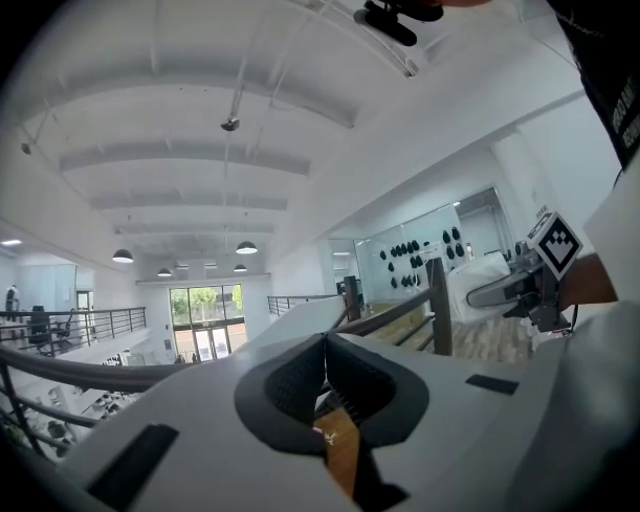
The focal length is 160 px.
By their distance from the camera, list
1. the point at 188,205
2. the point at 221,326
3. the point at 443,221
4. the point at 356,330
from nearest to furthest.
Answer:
the point at 356,330 < the point at 443,221 < the point at 188,205 < the point at 221,326

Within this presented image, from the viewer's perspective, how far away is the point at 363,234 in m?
3.467

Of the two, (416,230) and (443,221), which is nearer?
(443,221)

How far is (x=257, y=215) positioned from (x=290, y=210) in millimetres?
954

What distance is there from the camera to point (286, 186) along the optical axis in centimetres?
314.6

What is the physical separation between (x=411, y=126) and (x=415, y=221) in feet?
6.248

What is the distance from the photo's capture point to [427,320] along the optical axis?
83.3 centimetres

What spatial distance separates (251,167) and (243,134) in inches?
25.61

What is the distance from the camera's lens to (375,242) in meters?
3.421

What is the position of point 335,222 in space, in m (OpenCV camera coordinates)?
(0.215, -0.463, 2.138)

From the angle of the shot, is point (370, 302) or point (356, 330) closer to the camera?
point (356, 330)

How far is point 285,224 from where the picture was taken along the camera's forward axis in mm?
3830

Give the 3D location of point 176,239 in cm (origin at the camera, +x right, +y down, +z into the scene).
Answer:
(-413.7, -49.9, 364.6)

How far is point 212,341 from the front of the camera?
4.669 m

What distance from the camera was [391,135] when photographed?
126.4cm

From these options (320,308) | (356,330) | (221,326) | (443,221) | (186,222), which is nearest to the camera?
(356,330)

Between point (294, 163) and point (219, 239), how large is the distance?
334.8cm

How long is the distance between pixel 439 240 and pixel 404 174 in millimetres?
1709

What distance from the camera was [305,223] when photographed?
2931mm

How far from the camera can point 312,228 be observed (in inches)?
105.63

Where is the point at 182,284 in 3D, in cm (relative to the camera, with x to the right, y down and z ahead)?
(-459.1, 92.8, 428.4)

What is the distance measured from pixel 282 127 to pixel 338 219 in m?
1.486
